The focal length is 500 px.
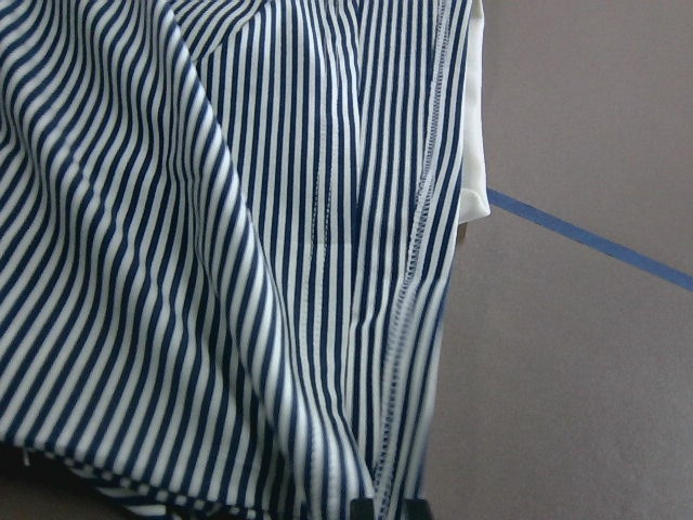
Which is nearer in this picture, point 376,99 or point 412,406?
point 412,406

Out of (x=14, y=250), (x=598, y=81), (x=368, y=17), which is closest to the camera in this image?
(x=14, y=250)

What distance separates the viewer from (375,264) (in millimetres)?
225

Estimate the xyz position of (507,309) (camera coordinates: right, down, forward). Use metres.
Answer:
(0.079, 0.025, 0.247)

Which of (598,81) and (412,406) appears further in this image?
(598,81)

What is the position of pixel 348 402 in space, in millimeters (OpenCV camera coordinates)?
(0, 57, 197)

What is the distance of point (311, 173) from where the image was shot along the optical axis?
0.241m

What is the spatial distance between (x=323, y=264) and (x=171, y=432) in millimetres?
90

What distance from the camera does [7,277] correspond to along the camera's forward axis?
0.628ft

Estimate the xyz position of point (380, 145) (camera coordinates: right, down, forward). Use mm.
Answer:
(17, -59, 260)

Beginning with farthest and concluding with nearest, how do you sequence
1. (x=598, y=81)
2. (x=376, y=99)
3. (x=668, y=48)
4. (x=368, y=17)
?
(x=668, y=48) → (x=598, y=81) → (x=368, y=17) → (x=376, y=99)

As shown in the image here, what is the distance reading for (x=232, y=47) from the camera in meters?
0.260

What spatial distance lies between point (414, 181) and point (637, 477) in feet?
0.554

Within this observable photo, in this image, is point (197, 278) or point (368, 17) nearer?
point (197, 278)

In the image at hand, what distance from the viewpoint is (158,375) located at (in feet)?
0.604

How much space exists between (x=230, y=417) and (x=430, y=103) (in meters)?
0.197

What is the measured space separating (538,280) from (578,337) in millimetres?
34

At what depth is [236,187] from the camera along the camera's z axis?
0.701 ft

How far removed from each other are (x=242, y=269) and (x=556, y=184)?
197mm

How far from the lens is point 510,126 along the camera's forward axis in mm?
308

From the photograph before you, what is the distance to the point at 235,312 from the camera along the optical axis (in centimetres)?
19.1

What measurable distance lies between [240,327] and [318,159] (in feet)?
0.317

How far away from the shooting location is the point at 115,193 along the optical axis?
0.215 m
